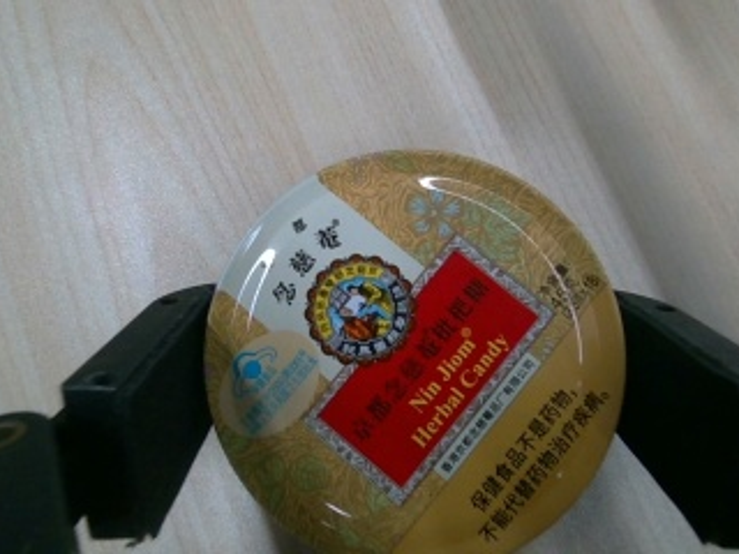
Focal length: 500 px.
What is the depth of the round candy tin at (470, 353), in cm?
7.2
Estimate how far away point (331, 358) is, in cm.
7.2
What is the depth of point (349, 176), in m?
0.07
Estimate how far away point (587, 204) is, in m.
0.11
